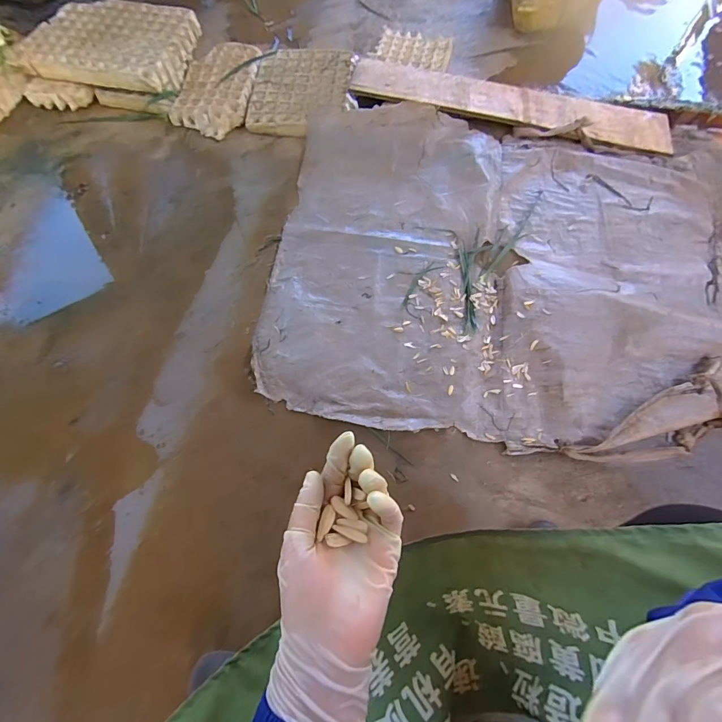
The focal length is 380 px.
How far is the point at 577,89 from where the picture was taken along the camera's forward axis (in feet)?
3.983

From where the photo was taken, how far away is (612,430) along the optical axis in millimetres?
749

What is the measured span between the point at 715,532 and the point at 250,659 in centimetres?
36.4

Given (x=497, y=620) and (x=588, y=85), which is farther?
(x=588, y=85)

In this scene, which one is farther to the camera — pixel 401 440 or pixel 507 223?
pixel 507 223

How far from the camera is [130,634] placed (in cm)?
60.9

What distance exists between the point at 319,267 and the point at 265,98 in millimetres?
556

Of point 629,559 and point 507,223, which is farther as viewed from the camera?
point 507,223

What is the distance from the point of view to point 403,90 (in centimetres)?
108.6

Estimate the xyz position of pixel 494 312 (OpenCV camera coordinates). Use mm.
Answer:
(300, -109, 859)

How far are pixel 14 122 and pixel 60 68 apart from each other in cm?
20.1

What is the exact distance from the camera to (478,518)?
69.2 cm

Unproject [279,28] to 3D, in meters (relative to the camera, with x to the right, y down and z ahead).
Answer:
(-0.267, -1.085, 1.245)

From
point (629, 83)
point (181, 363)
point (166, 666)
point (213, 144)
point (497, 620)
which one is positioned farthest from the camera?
point (629, 83)

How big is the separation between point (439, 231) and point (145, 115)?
0.888 metres

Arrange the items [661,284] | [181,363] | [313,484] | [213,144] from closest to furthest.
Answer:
[313,484] → [181,363] → [661,284] → [213,144]

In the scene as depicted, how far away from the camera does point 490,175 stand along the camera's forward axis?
99.0 cm

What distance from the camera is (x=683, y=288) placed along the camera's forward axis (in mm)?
902

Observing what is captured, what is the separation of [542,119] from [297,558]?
4.124 ft

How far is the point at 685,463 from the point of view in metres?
0.736

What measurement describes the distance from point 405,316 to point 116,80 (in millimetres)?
989

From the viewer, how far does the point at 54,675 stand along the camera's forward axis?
659mm

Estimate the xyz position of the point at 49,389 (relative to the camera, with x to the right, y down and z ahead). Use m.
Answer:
(-0.897, 0.081, 1.098)
